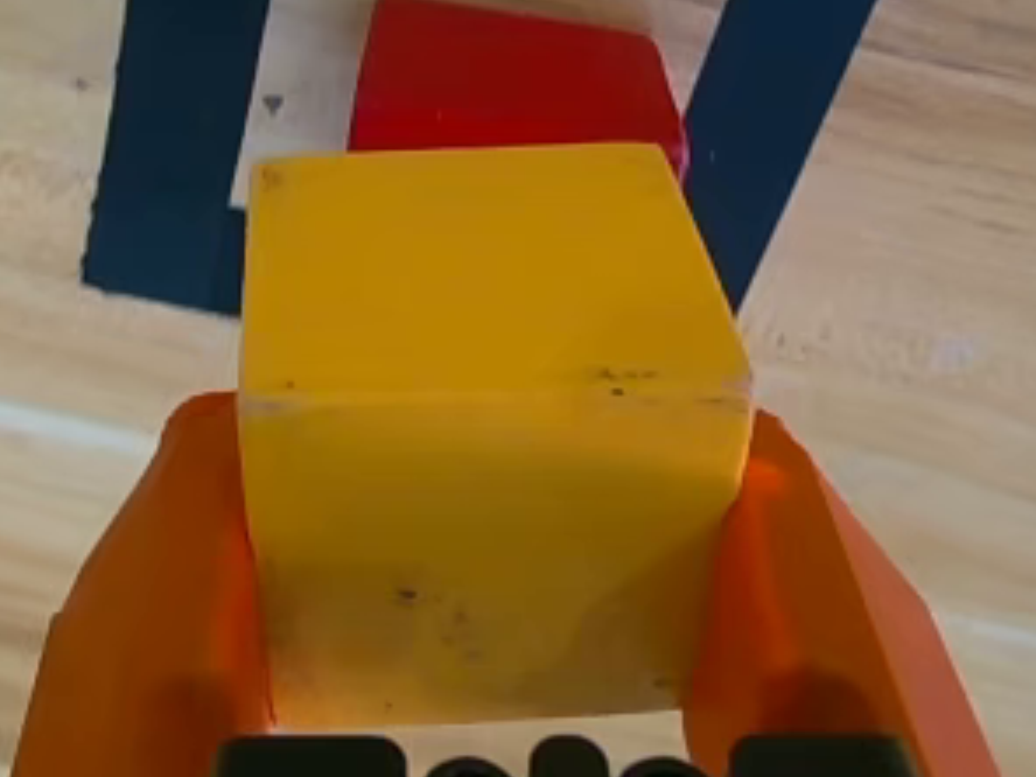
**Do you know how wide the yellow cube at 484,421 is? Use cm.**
I'd say 4.2 cm.

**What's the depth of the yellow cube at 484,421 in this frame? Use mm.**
It's roughly 112 mm from the lens.

